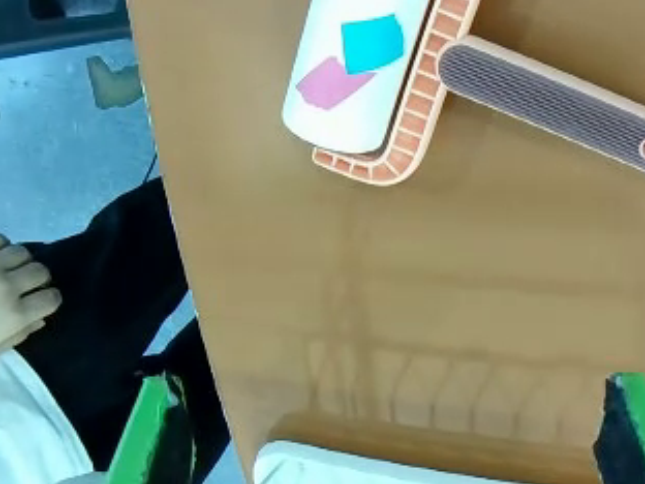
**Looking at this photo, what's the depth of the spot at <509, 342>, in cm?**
37.6

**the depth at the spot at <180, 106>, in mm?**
406

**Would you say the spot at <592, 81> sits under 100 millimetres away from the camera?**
Nope

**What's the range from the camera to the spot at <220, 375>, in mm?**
488

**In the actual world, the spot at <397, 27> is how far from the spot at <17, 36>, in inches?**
39.0

